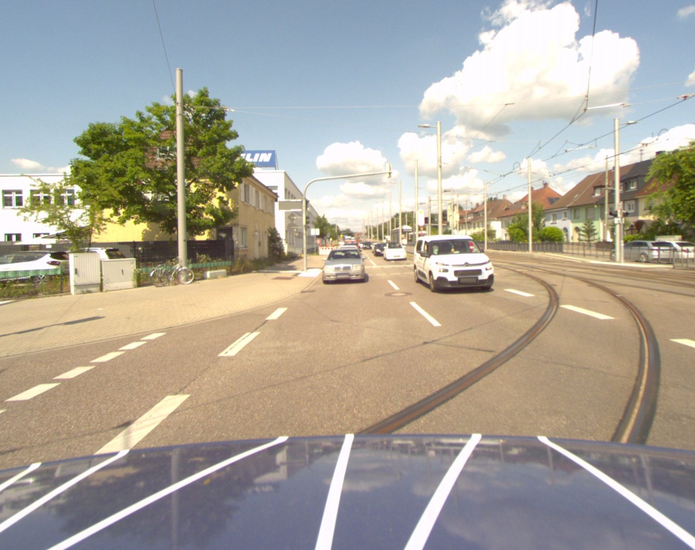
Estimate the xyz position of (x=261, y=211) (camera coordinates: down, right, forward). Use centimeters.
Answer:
(-493, -665, 2882)

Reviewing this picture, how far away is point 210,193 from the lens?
19.7m

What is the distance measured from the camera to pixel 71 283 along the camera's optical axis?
501 inches

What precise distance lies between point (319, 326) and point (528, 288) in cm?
751

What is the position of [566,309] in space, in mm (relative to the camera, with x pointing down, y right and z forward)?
(746, 4816, 8311)

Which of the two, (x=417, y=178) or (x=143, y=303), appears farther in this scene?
(x=417, y=178)

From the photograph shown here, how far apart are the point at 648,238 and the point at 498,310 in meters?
36.1

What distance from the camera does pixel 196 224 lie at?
17.4 meters

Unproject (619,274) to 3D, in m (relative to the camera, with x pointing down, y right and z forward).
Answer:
(-0.05, 11.38, 15.65)

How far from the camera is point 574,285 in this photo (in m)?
12.3

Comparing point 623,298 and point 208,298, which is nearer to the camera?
point 623,298

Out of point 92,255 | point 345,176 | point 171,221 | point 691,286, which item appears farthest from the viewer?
point 345,176

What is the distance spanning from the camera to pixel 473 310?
866 centimetres

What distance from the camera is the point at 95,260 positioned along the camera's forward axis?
13.2 m

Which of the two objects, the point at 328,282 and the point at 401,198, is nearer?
the point at 328,282

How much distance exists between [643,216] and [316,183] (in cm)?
3967

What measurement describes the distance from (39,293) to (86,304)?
322cm

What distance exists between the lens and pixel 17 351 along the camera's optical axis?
700 cm

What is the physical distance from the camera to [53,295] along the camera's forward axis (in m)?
12.8

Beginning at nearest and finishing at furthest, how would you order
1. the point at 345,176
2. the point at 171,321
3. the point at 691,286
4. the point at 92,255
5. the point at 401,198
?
the point at 171,321 → the point at 691,286 → the point at 92,255 → the point at 345,176 → the point at 401,198

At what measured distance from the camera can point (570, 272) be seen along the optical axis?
16973mm

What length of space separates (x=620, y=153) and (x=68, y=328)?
28.2 meters

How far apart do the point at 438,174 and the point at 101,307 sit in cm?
1872
